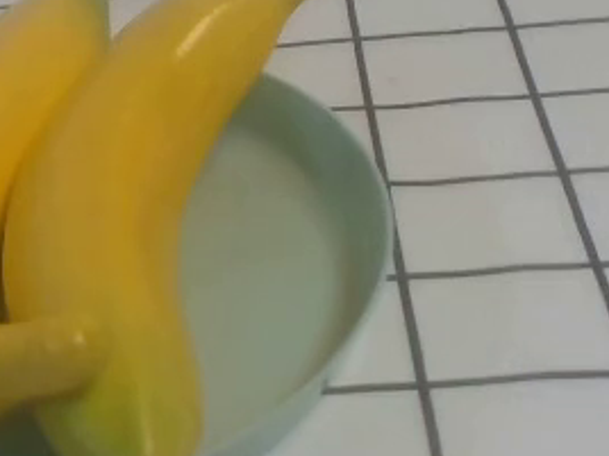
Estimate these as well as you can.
Estimate the distance that separates point x=528, y=409 and point x=246, y=57. [centimeters] Just the number. -> 11.7
Give an estimate of the distance between point x=496, y=300 and point x=107, y=130. [centimeters] Just the number. -> 10.6
Please compute the straight-line distance between point x=371, y=361 and point x=46, y=166. [centimeters] Just the number. -> 9.1
Is distance camera to point x=46, y=166 smaller than 20cm? Reply YES or NO. -> NO
Depth reading at point x=171, y=73, in centimeters? Just the number. -> 34.3
